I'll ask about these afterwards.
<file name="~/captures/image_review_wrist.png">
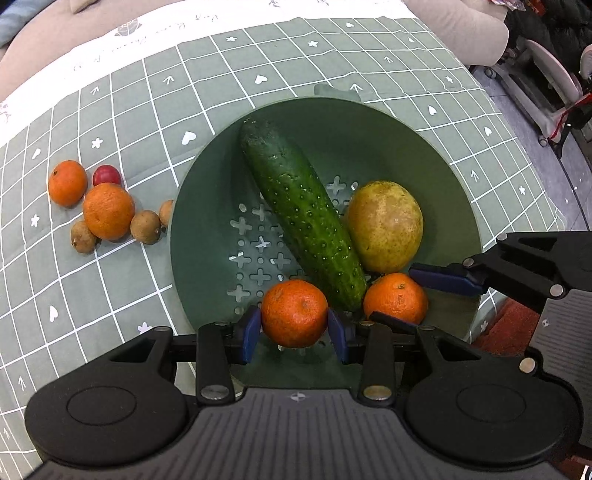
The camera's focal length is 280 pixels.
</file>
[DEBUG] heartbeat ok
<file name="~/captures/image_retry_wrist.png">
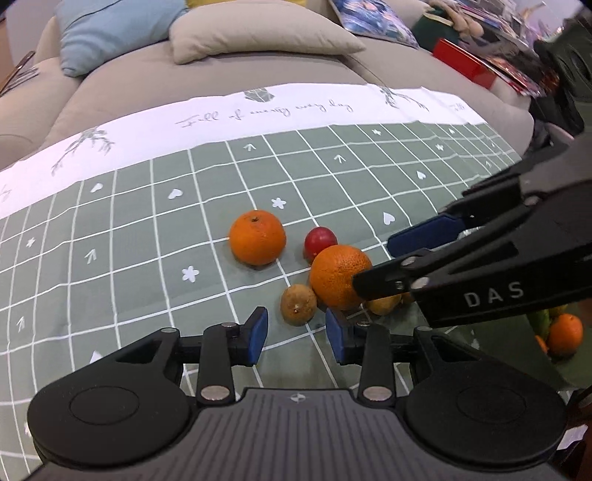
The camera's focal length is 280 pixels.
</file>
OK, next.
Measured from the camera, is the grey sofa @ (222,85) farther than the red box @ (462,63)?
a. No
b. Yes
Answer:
a
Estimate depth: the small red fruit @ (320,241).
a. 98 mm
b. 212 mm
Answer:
b
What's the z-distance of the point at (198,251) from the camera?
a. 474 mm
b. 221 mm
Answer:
b
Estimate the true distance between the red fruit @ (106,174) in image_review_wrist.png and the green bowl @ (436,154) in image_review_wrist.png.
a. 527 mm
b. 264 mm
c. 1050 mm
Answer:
b
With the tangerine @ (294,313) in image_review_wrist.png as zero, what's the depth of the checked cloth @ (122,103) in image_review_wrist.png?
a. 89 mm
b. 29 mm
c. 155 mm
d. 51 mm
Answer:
a
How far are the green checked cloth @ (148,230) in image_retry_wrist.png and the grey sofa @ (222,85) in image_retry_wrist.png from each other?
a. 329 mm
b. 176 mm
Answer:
a
